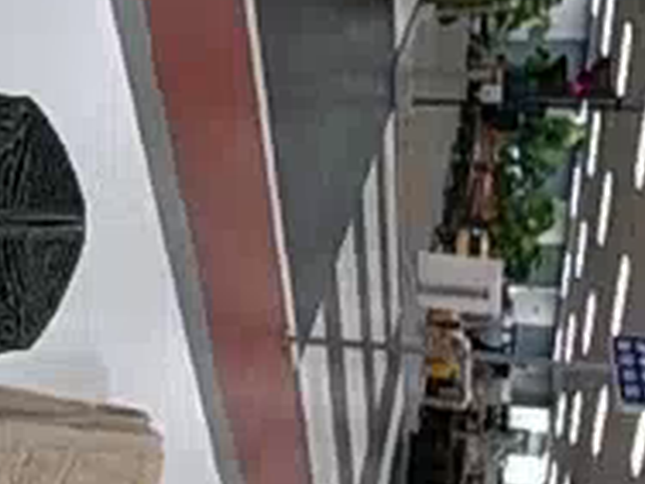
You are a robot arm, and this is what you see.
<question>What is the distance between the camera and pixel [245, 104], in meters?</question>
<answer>approx. 3.001 m</answer>
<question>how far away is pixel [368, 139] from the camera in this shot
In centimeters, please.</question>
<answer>approx. 578.9 cm</answer>
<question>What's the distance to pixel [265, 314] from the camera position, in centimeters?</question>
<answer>approx. 343.3 cm</answer>
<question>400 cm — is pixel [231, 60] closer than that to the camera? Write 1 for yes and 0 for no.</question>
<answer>1</answer>
